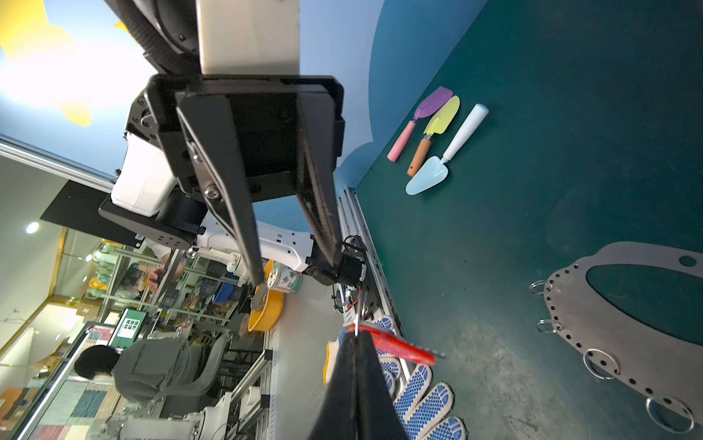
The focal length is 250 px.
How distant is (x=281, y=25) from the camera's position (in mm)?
113

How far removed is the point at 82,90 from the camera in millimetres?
560

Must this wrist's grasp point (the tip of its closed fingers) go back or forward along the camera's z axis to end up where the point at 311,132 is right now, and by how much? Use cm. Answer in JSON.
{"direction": "forward", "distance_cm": 2.6}

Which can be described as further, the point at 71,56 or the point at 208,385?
the point at 208,385

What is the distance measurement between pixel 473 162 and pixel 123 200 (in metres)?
0.53

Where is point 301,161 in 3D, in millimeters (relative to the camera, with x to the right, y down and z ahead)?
(-30, -21, 140)

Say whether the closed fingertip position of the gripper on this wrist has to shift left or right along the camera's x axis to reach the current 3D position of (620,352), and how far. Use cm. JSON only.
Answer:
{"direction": "right", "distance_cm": 24.1}

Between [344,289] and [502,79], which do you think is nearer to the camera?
[502,79]

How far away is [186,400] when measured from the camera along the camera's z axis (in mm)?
1752

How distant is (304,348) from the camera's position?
663 mm

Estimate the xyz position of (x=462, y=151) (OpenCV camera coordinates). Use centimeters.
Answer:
(20.7, -8.8, 46.9)

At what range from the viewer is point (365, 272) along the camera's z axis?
0.56 meters

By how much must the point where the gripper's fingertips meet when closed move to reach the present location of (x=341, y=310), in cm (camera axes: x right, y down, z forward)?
(-2.9, 19.1, 48.5)

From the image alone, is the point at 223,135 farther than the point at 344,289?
No

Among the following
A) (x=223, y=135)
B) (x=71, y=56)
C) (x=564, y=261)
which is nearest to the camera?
(x=223, y=135)

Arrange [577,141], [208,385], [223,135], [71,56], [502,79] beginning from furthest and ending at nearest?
1. [208,385]
2. [71,56]
3. [502,79]
4. [577,141]
5. [223,135]

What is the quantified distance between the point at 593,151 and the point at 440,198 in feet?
0.72

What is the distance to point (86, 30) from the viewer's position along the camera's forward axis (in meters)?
0.51

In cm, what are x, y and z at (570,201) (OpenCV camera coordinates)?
(26.1, 0.2, 29.7)

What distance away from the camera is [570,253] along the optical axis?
0.28m

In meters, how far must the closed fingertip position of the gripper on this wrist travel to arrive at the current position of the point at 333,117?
0.10

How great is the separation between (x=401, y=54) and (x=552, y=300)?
600 millimetres

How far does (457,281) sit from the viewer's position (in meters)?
0.38

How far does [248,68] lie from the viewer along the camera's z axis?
125 millimetres

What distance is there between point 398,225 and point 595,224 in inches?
12.56

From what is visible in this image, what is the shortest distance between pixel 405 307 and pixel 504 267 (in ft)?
0.59

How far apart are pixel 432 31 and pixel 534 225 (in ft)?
1.75
